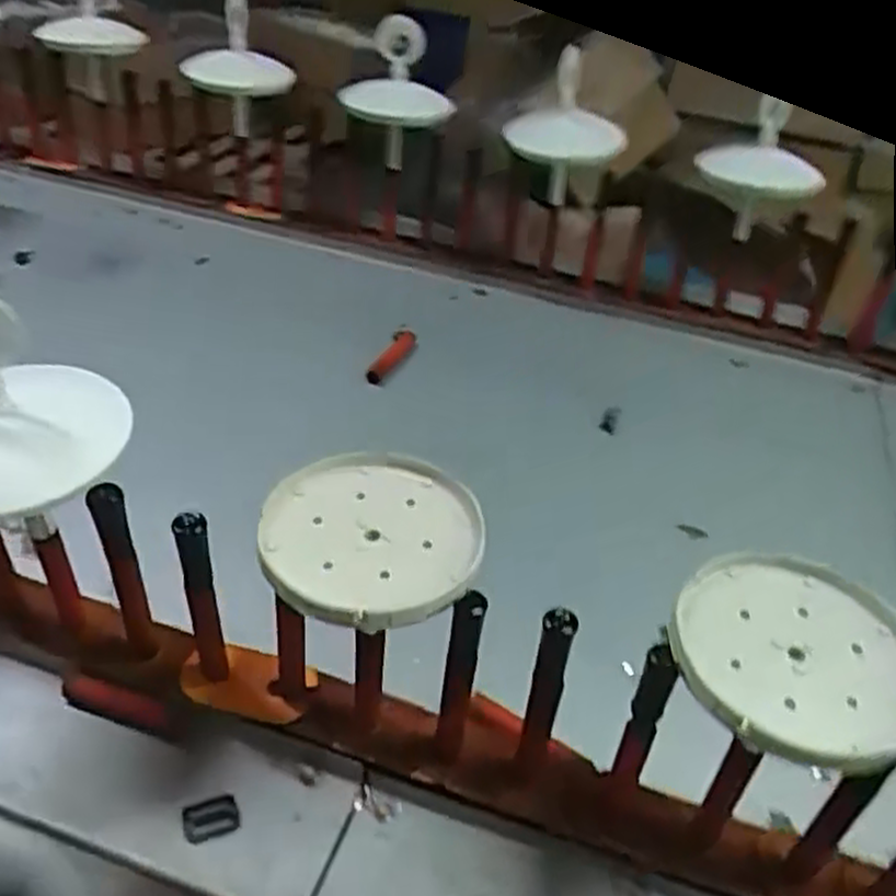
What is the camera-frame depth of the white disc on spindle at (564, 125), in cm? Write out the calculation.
Edge pixels: (572, 44), (554, 207)
True size across the line of sight ~ 16.8 cm
Size in pixels = sqrt((572 - 554)**2 + (207 - 44)**2) = 164 px
Focal length ~ 860 px
Distance = focal length * true size / size in pixels = 860 * 16.8 / 164 = 88.1 cm
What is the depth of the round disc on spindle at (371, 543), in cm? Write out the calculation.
Edge pixels: (257, 543), (486, 543)
True size across the line of sight ~ 11.5 cm
Size in pixels = 486 - 257 = 229 px
Distance = focal length * true size / size in pixels = 860 * 11.5 / 229 = 43.2 cm
